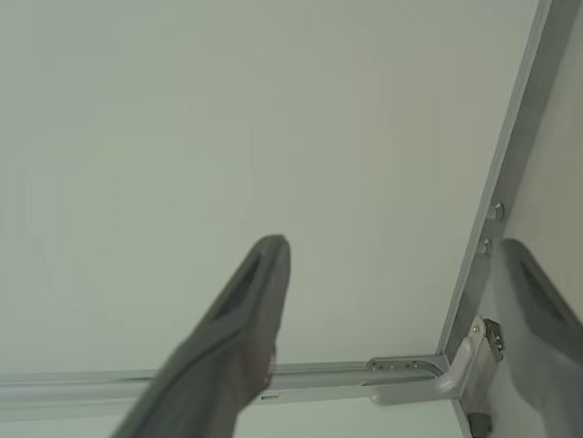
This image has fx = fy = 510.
<question>How far is the spot at (116, 52) from where the picture was taken in centimetres? A rough figure will do.</question>
<answer>74</answer>
<question>Which sits further from the lens, the spot at (388, 377) or the spot at (144, 158)?</question>
<answer>spot at (388, 377)</answer>
<question>If I'm looking through this camera, how far away is the spot at (529, 227) in centimetres? A rough figure will do.</question>
<answer>85</answer>
<question>If I'm looking through this camera, how far away is the spot at (99, 375) in centimetres? A rough figure will do.</question>
<answer>108</answer>
<question>how far is it the spot at (144, 158) to the spot at (388, 377)
(Unit: centimetres) A rough figure will do.</question>
<answer>64</answer>
<question>Need depth of the spot at (399, 279) from the camera. (Unit: centimetres) A rough figure will do.</question>
<answer>99</answer>
<question>Looking at this photo, what's the depth of the spot at (46, 282) in centimetres? A rough figure will do.</question>
<answer>95</answer>
